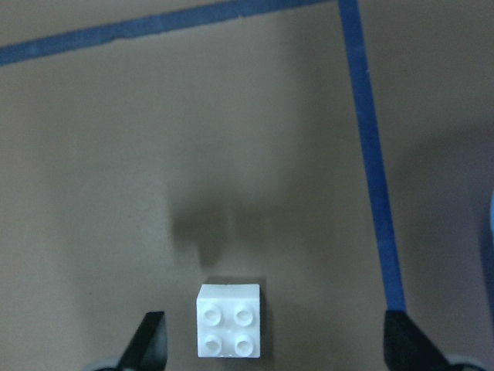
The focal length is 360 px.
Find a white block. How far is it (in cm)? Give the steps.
Pixel: (228, 308)
Edge pixels: (197, 321), (259, 321)
Size in pixels = 259 - 197 = 62 px
True size ≈ 3.0 cm
Depth = focal length · true size / size in pixels = 360 · 3.0 / 62 = 17.4 cm
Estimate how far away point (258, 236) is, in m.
0.19
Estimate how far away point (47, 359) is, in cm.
19.9
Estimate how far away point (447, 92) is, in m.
0.18
